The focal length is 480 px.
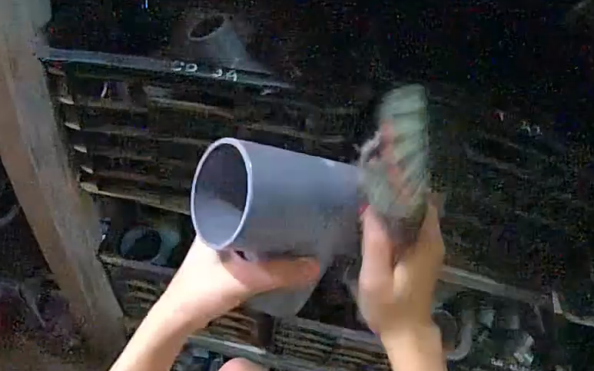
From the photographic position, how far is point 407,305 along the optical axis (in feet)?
1.01

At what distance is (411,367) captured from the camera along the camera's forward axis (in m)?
0.32

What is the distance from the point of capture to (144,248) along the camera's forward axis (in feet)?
2.26

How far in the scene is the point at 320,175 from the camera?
0.30 meters

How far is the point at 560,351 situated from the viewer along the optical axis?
0.76 meters

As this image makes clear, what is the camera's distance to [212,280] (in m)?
0.30

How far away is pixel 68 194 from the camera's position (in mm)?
549
